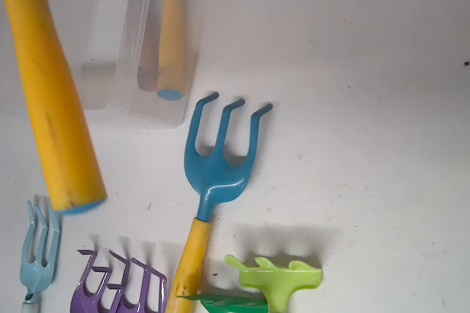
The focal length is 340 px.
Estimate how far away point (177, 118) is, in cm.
33.6
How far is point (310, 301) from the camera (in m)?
0.27
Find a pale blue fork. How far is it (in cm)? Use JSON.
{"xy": [35, 270], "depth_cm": 43.2}
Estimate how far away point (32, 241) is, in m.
0.45
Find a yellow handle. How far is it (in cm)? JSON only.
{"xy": [69, 160], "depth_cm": 13.8}
